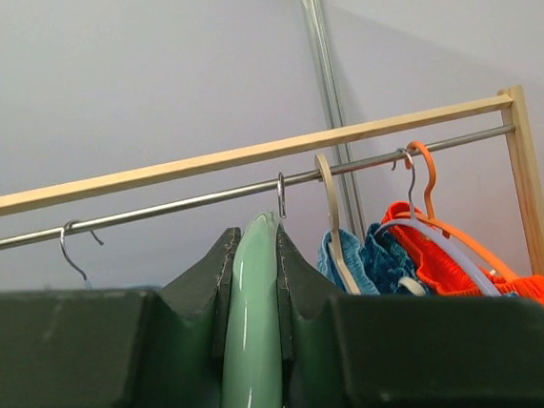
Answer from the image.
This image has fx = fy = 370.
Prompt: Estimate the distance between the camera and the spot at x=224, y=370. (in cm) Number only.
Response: 7.6

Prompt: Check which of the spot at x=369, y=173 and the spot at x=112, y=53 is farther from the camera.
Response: spot at x=369, y=173

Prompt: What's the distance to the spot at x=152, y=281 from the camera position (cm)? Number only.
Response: 58.0

